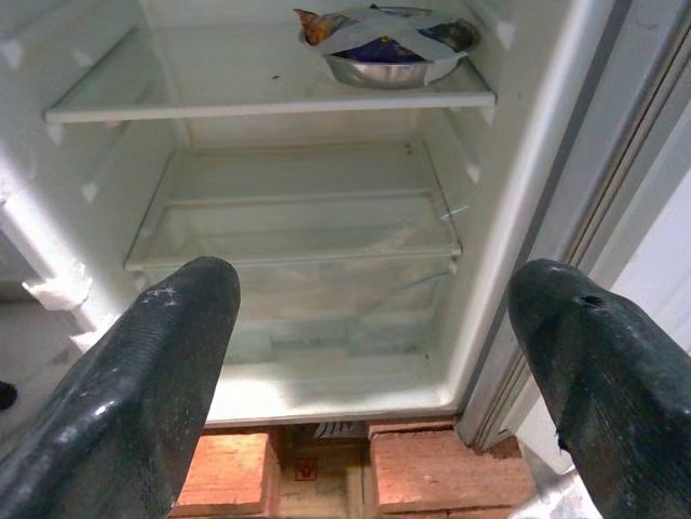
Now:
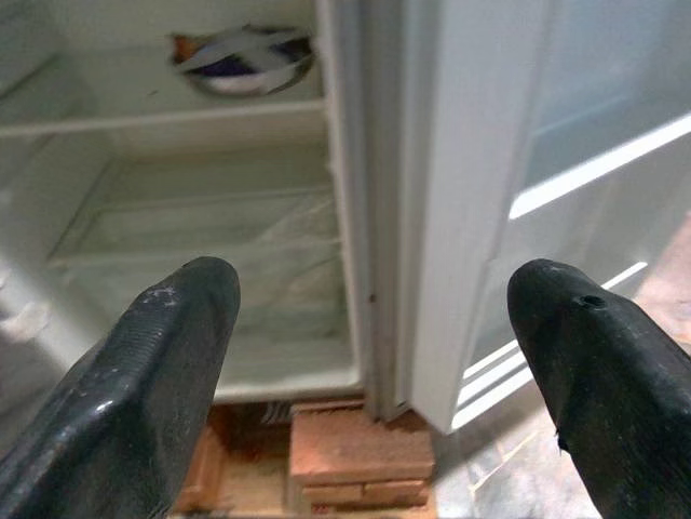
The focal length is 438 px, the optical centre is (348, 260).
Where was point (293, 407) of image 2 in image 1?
[371, 427]
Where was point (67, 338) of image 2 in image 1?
hidden
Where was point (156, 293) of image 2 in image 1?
on the gripper
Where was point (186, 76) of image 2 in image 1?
[326, 60]
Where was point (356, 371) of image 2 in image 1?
[451, 390]
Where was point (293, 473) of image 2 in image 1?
[381, 501]
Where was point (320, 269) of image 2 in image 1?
[424, 282]
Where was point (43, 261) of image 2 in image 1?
[121, 264]
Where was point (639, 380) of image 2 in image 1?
on the gripper
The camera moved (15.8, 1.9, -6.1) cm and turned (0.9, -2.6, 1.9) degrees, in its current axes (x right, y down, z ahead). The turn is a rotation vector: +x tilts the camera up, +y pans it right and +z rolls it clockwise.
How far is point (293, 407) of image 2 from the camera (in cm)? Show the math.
Match in image 1: (371, 427)
Lens distortion: small
With the camera's turn undone = (371, 427) rotated by (-0.9, 2.6, -1.9) degrees = (397, 434)
Disparity in x = 397 - 293 = 104 px
Pixels from centre = 397 - 348 = 49 px
Depth = (focal length × move right - pixels from centre × move ahead) / disparity = (438 × 15.8 - 49 × (-6.1)) / 104 = (6920.4 - (-298.9)) / 104 = 7219.3 / 104 = 69.4 cm
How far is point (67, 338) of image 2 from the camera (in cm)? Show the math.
Match in image 1: hidden, so can't triangulate
Depth by eye ≈ 57.5 cm
